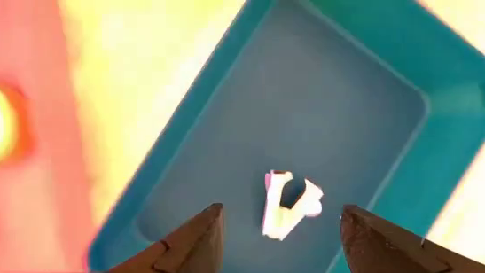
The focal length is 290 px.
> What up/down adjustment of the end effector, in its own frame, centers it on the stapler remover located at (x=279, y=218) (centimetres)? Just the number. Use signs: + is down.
6.4
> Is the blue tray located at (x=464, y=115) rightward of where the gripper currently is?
Yes
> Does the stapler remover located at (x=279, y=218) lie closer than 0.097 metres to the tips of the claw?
No
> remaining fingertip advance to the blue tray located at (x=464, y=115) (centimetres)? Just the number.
12.6
